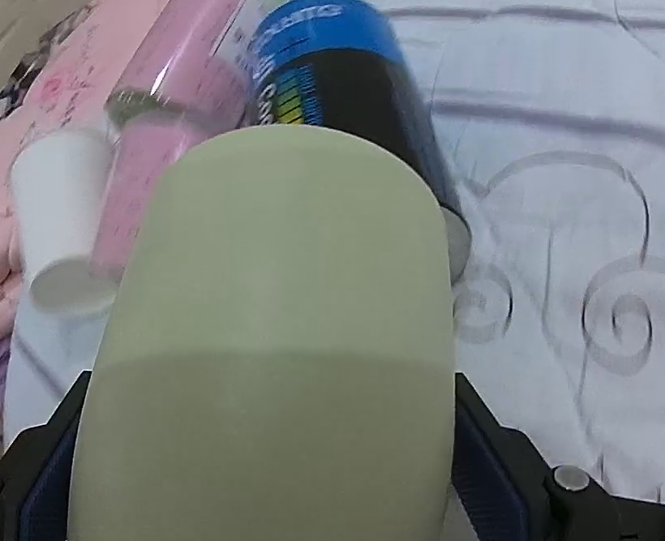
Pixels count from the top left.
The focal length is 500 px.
The real-world distance between point column 126, row 203 and the green cup at column 272, row 409 is approximately 135 mm.
The real-world distance between point column 422, row 435 and point column 424, row 242 is approximately 39 mm.
The real-world distance between point column 158, row 27 and point column 43, row 348 is approximately 195 mm.
The real-world distance between point column 328, row 79 and point column 60, row 264 is approximately 147 mm.
The depth of the green cup at column 272, row 409 is 75 mm.
Relative to the camera, point column 126, row 203 sits at a depth of 180 mm.
When point column 424, row 242 and point column 43, row 348 are compared by camera distance, the farther is point column 43, row 348.
Compared with point column 422, row 435, point column 60, row 264 is farther from the lens by 119 mm.
